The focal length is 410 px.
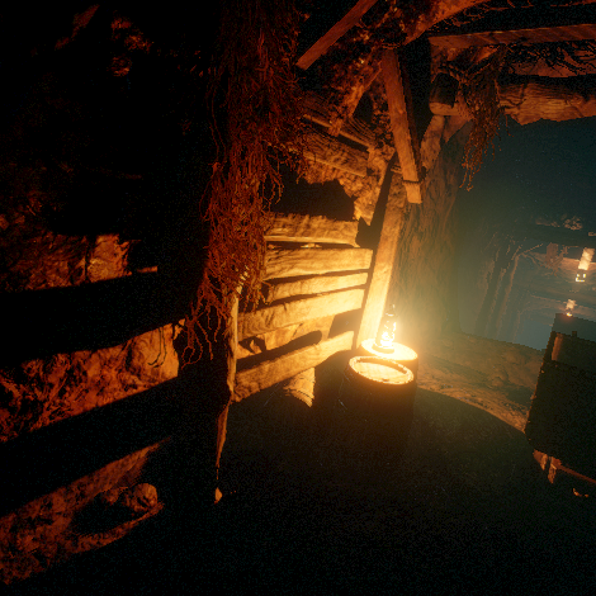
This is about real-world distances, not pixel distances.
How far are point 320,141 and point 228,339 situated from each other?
186 centimetres

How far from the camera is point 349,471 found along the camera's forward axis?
3.70 meters

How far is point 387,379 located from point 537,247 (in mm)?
12766

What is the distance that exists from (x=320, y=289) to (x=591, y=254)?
11.9 metres

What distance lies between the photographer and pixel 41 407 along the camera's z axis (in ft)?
8.27

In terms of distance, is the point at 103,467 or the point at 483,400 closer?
the point at 103,467

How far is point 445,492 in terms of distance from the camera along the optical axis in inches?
153

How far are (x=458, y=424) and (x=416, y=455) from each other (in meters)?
0.89

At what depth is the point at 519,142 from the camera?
863 centimetres

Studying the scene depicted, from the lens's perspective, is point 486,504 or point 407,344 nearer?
point 486,504

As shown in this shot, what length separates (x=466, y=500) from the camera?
3896 millimetres

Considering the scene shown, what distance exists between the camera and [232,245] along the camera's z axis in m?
2.18

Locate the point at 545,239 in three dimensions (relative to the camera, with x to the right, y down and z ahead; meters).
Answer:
(7.07, -1.71, 11.26)

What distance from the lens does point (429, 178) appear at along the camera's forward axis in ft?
21.2

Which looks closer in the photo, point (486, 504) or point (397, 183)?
point (486, 504)

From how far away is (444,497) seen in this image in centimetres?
378

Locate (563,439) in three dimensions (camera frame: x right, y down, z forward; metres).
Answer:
(2.19, 1.15, 3.37)

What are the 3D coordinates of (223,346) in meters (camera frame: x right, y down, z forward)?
(-0.45, 0.29, 2.55)

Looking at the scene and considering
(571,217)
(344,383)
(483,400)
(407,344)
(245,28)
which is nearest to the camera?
(245,28)

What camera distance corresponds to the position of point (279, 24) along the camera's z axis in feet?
6.36

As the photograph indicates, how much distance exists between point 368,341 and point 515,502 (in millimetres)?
1978

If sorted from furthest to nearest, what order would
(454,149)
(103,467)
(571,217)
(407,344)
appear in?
(571,217), (407,344), (454,149), (103,467)

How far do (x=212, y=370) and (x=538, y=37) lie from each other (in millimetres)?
3777
